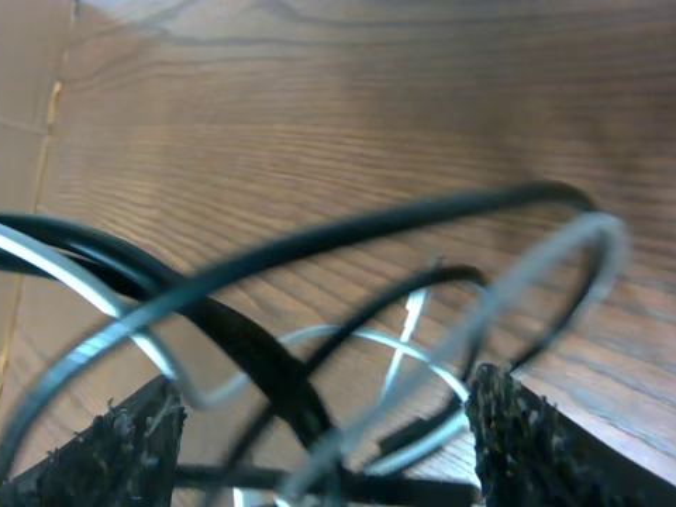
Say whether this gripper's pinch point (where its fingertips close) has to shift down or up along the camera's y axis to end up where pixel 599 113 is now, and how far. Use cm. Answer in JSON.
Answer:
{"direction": "up", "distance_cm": 9.8}

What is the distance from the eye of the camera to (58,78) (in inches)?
28.14

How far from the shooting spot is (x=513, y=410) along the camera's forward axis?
3.08 inches

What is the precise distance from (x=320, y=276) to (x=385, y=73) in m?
0.137

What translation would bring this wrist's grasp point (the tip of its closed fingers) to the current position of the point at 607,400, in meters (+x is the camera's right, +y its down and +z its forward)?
(0.118, 0.027, 0.101)

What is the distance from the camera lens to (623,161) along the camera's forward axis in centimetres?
20.2

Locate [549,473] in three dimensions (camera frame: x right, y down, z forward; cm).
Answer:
(3.1, 3.2, 6.8)

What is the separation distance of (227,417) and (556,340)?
0.249 meters

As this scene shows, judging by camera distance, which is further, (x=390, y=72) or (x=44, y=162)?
(x=44, y=162)

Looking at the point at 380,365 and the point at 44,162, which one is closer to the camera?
the point at 380,365

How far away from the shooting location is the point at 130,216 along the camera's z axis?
1.625 ft

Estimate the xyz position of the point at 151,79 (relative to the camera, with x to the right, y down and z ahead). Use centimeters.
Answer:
(-21.0, -19.6, 50.1)

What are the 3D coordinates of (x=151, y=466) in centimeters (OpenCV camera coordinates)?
(-3.4, 3.9, 8.1)

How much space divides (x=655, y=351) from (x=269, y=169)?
0.869ft

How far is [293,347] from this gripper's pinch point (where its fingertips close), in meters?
0.223

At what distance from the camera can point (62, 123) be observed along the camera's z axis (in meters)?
0.680

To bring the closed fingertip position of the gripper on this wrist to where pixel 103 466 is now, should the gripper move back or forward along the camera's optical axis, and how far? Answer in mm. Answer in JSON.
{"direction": "back", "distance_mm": 31}

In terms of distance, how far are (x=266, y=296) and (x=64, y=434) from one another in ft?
1.336

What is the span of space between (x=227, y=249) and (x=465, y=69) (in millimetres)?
224

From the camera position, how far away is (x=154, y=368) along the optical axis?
430mm

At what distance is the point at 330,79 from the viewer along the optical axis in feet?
1.055

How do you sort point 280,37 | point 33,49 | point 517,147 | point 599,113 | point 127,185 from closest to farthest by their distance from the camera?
1. point 599,113
2. point 517,147
3. point 280,37
4. point 127,185
5. point 33,49

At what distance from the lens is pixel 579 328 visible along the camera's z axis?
0.205 meters

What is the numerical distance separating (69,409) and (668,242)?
61.6 centimetres

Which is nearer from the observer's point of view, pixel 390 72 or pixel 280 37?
pixel 390 72

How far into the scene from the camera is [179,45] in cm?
46.9

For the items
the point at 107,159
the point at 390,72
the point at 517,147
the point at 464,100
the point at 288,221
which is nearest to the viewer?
the point at 517,147
